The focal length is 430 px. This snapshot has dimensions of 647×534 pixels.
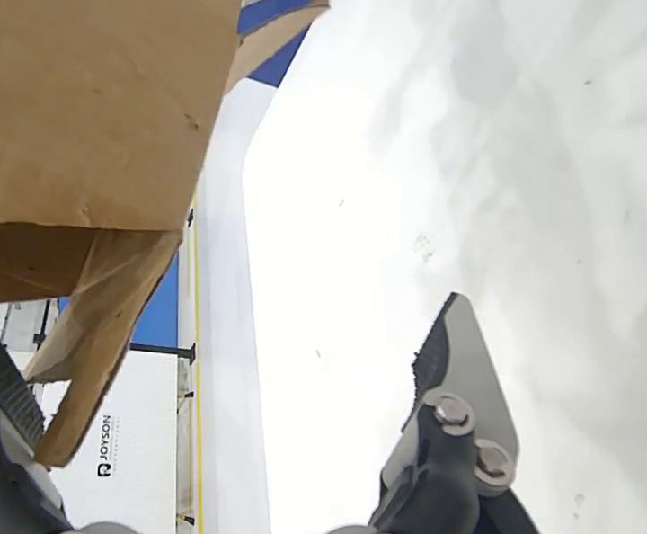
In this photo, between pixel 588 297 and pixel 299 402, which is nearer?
pixel 588 297

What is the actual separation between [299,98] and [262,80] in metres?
0.19

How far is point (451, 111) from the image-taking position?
0.36 m

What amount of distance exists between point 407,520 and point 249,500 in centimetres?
219.7

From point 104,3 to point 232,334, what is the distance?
250.4 cm

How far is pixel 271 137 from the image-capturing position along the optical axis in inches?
26.15

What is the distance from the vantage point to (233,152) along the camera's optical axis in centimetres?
316.6

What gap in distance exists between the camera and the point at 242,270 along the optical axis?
257.8cm

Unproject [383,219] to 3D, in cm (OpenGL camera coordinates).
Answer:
(5.2, 4.2, -40.7)

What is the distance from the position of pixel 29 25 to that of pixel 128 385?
3.06m

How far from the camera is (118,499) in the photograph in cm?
239.6

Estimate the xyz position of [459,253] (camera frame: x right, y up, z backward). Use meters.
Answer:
(0.094, 0.009, -0.328)

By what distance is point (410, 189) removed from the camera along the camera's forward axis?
0.38 metres

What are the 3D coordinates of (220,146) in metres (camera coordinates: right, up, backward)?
(-0.835, 0.999, -3.494)

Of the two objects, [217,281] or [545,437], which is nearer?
[545,437]

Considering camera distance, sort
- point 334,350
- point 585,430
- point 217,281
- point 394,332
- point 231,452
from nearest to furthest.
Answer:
point 585,430
point 394,332
point 334,350
point 231,452
point 217,281

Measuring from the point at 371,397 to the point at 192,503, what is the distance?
2.78m

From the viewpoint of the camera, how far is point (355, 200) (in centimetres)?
44.8

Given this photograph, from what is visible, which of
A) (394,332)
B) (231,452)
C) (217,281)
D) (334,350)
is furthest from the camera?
(217,281)

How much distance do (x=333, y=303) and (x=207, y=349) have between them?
261.7 cm

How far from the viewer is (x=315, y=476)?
16.57 inches

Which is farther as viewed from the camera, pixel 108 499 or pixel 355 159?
pixel 108 499

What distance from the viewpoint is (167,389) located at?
288.8cm
